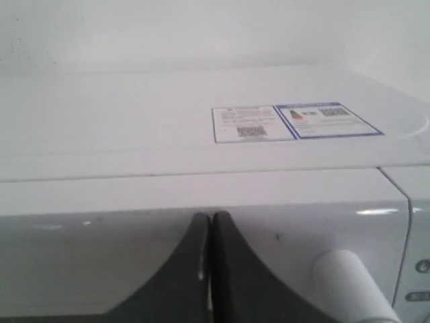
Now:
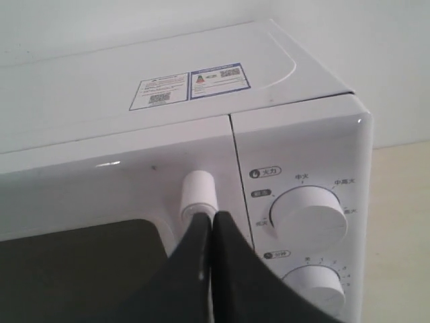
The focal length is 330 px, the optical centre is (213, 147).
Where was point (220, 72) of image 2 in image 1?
[319, 110]
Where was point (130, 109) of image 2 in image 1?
[216, 141]
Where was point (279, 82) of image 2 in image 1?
[423, 132]
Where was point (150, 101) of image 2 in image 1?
[240, 134]
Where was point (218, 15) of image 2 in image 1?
[277, 50]
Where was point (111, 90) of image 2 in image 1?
[174, 114]
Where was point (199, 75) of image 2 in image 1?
[291, 110]
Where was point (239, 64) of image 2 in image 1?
[339, 104]
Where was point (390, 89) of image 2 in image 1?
out of view
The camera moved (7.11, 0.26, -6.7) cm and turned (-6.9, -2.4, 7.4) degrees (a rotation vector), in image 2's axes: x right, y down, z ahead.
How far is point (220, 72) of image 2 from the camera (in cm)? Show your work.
Same point in image 1: (319, 110)
Lens distortion: small
Without the rotation = (319, 110) rotated by (6.9, 2.4, -7.4) degrees = (329, 53)
Shift in x = 329 − 220 = 109 px
Pixels from centre = 329 − 213 = 116 px
Depth = (focal length × move right − pixels from centre × move ahead) ÷ shift = (330 × 7.11 − 116 × (-6.7)) ÷ 109 = (2346.3 − (-777.2)) ÷ 109 = 3123.5 ÷ 109 = 28.7 cm
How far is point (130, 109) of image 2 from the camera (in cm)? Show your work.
Same point in image 1: (216, 141)
Lens distortion: small
Without the rotation = (216, 141) rotated by (6.9, 2.4, -7.4) degrees = (227, 100)
Shift in x = 227 − 130 = 97 px
Pixels from centre = 227 − 213 = 14 px
Depth = (focal length × move right − pixels from centre × move ahead) ÷ shift = (330 × 7.11 − 14 × (-6.7)) ÷ 97 = (2346.3 − (-93.8)) ÷ 97 = 2440.1 ÷ 97 = 25.2 cm
